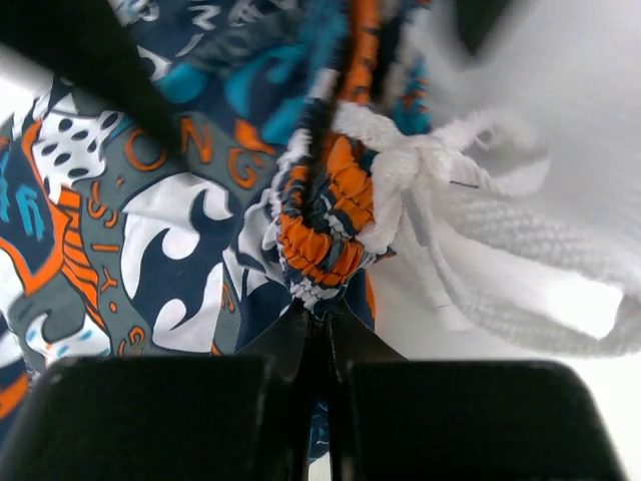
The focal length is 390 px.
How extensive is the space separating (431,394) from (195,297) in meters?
0.176

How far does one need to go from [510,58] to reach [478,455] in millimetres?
158

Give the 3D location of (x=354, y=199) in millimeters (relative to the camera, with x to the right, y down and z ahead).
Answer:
(10, -13, 113)

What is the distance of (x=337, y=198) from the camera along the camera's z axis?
113 mm

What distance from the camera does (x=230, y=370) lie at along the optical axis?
0.108ft

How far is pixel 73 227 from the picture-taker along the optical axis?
0.233 metres

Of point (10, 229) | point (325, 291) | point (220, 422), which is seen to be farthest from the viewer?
point (10, 229)

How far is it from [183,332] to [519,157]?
170 mm

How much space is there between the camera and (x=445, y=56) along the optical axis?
156 mm

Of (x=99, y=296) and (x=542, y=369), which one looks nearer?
(x=542, y=369)

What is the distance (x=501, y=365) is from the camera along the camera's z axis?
32 mm

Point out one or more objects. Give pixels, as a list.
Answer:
- white drawstring (441, 161)

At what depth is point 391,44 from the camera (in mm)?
135

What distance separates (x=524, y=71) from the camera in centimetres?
14.3

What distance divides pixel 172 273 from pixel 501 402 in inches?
7.50

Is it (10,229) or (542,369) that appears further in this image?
(10,229)

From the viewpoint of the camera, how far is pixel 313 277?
11.2 centimetres

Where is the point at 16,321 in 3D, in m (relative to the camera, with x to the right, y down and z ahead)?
(-0.206, 0.052, 0.258)
